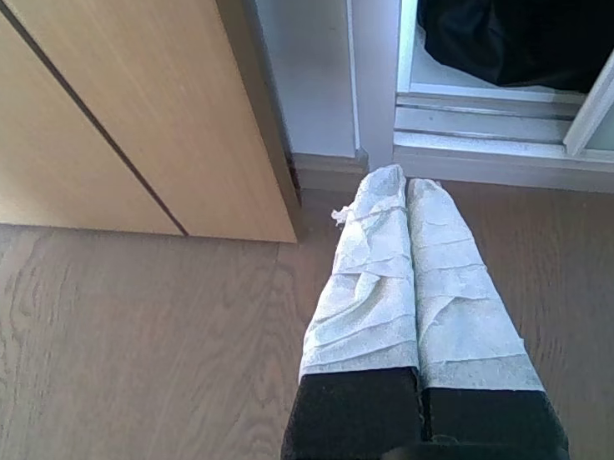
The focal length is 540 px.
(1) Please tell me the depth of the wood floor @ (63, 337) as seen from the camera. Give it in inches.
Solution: 30.1 inches
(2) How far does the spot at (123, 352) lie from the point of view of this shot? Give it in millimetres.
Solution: 749 millimetres
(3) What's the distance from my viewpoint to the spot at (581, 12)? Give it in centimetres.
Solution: 70.5 centimetres
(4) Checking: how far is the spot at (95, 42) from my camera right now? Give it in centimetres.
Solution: 40.8 centimetres
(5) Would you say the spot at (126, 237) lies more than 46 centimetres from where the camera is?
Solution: Yep
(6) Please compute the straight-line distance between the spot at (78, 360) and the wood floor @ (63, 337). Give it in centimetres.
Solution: 4.1 centimetres
